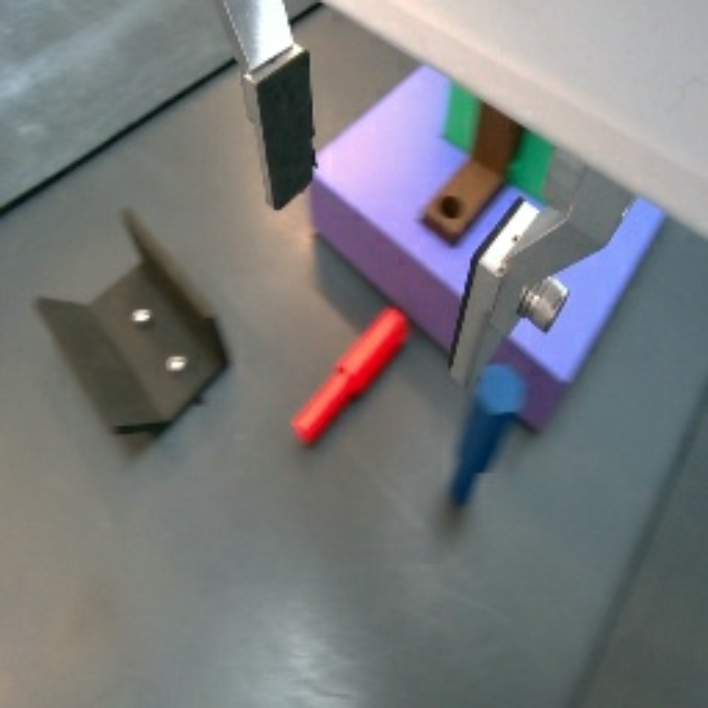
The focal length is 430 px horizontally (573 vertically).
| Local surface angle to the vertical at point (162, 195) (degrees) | 90 |
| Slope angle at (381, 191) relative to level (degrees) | 0 |
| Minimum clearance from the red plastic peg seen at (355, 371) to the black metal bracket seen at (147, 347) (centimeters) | 6.7 |
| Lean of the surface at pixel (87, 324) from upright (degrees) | 38 |
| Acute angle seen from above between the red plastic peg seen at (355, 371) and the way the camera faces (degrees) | 48 |
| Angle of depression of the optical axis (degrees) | 55 |
